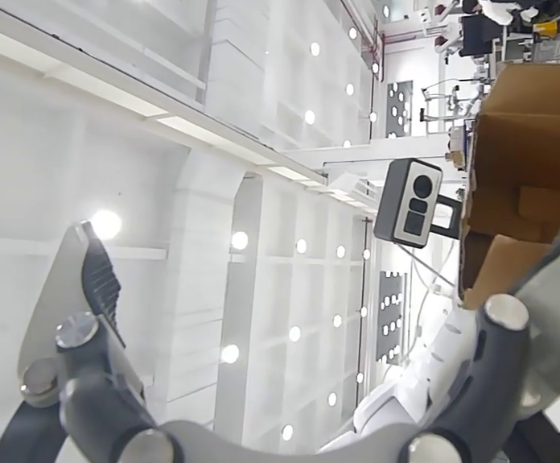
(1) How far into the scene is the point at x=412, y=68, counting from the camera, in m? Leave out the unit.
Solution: 5.57
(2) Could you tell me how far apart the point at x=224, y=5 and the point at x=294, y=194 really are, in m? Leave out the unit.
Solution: 2.53
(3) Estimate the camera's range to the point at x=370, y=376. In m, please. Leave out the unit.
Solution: 6.41
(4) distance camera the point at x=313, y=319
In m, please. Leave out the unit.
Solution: 5.84
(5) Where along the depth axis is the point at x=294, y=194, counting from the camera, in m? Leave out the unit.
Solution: 5.40
